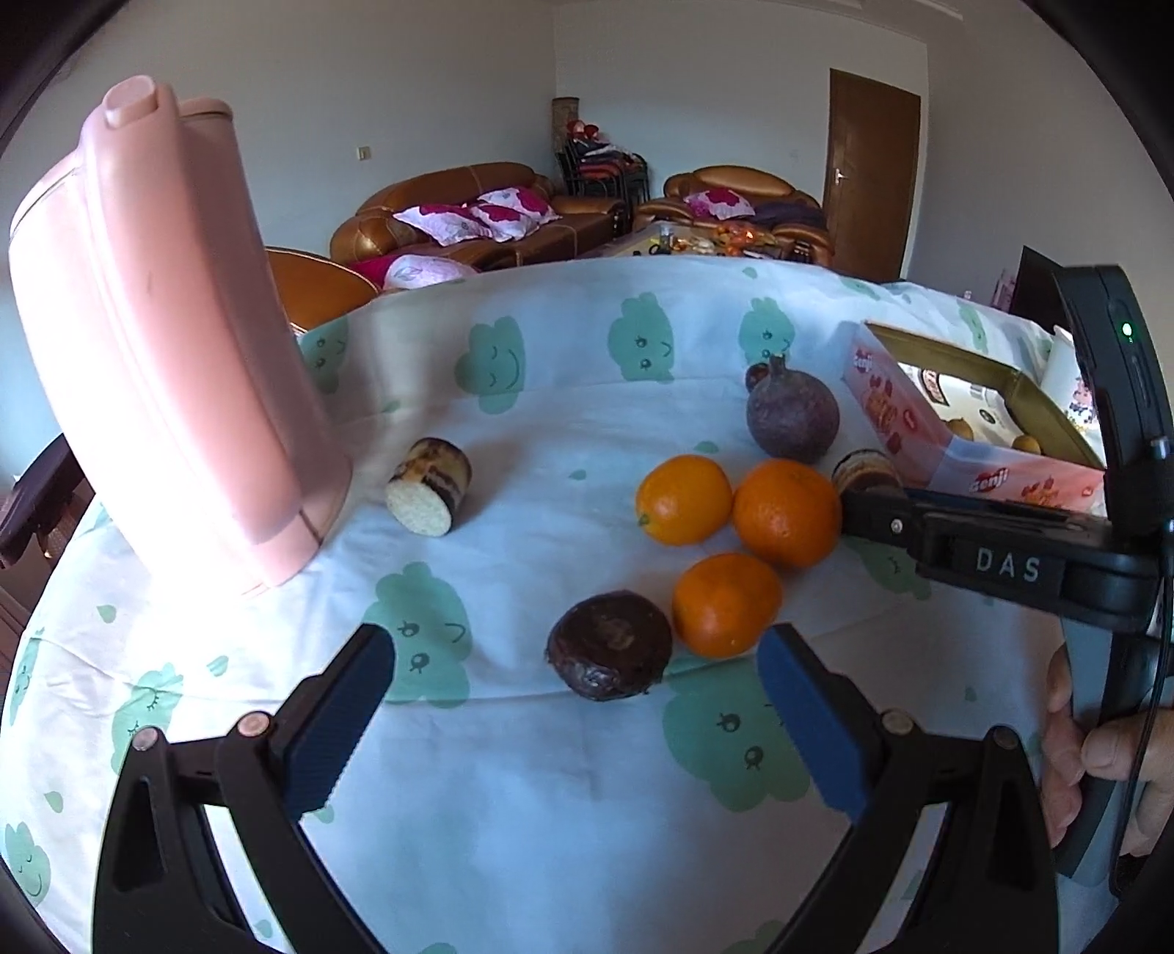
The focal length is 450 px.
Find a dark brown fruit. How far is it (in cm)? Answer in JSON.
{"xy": [609, 647], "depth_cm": 12.7}
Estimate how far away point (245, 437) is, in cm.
9.8
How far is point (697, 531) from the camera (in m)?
0.17
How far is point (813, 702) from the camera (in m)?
0.07
